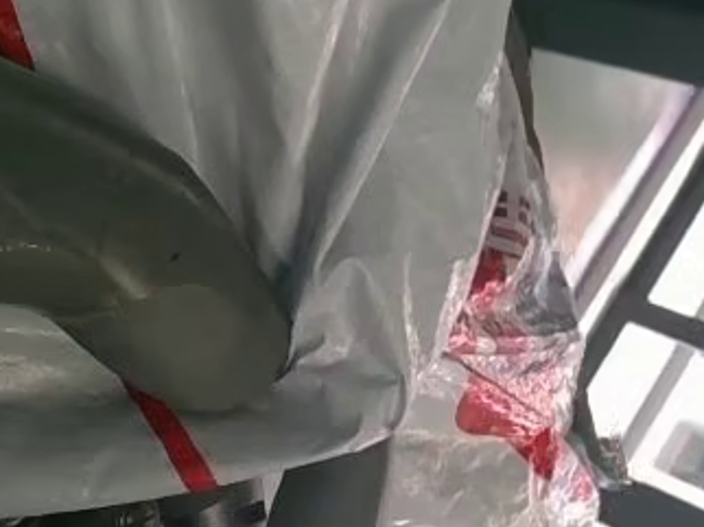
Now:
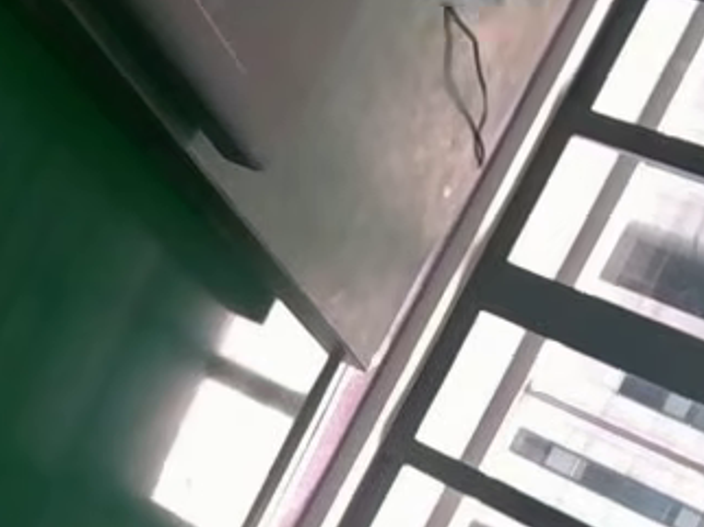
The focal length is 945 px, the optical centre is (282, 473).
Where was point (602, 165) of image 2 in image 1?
[658, 353]
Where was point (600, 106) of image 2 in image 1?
[656, 296]
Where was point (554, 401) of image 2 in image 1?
out of view
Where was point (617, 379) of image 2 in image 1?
out of view
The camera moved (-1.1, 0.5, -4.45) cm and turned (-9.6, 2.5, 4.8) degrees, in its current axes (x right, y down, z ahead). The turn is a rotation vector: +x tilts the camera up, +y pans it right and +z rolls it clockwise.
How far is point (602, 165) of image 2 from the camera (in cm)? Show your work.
Same point in image 1: (658, 353)
Lens distortion: small
With the camera's turn undone = (658, 353) rotated by (9.6, -2.5, -4.8) degrees = (606, 160)
Shift in y = 160 - 165 = -5 px, too small to triangulate
Depth by eye: about 245.0 cm
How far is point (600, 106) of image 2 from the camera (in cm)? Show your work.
Same point in image 1: (656, 296)
Lens distortion: small
With the camera's turn undone = (656, 296) rotated by (9.6, -2.5, -4.8) degrees = (603, 99)
Shift in y = 99 - 106 = -7 px, too small to triangulate
Depth by eye: about 248.7 cm
